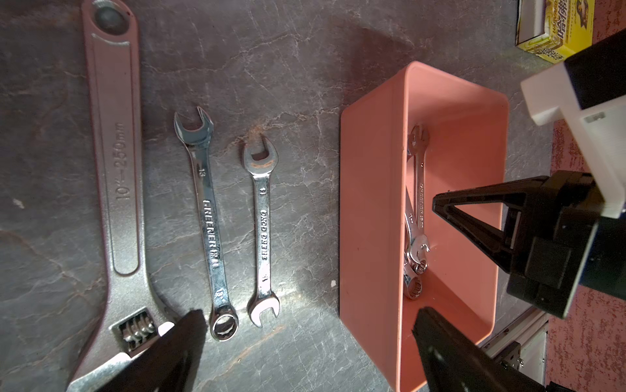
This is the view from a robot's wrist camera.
Distance and direction, both horizontal and vertical, from the gripper's aim to the large adjustable wrench near (138, 319)? Roughly is fine. Answer: left 114 mm, then down 46 mm
Given the wrist camera frame, should the end effector be moved up or down to point directly at the smaller double open-end wrench near (259, 169)? Answer: up
Needed: the hand-frame displacement taking the fingertips to the glossy salmon-pink plastic storage box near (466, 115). Roughly is fine. Answer: right 172 mm, then up 52 mm, then forward 190 mm
To center the gripper on the smaller double open-end wrench near (259, 169), go left or right? Answer: left
